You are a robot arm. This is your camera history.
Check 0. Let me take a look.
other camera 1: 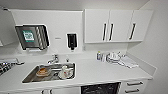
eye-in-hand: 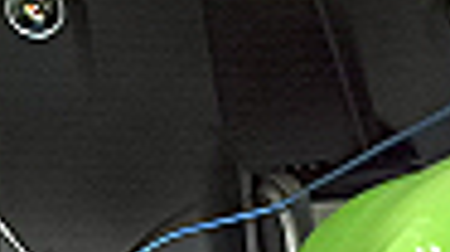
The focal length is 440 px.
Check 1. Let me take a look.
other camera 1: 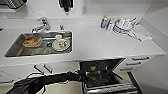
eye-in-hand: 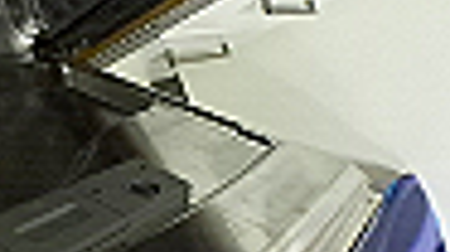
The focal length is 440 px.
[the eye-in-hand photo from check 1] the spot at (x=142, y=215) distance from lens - 35.0cm
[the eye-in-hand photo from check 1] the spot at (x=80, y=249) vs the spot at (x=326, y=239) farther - the spot at (x=326, y=239)
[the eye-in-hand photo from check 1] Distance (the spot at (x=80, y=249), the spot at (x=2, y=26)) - 63.7cm
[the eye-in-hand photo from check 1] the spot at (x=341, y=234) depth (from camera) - 44.0cm
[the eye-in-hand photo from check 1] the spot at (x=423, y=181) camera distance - 98.1cm
